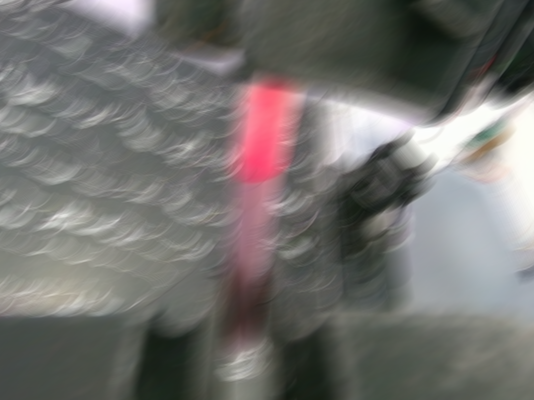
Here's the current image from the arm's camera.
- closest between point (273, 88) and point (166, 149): Point (273, 88).
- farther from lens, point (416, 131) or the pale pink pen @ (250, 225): Point (416, 131).
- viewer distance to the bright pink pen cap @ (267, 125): 0.078 meters.
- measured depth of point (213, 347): 0.074 meters.
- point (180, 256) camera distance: 0.414 meters.
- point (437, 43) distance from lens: 0.094 meters.
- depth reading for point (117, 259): 0.376 meters.
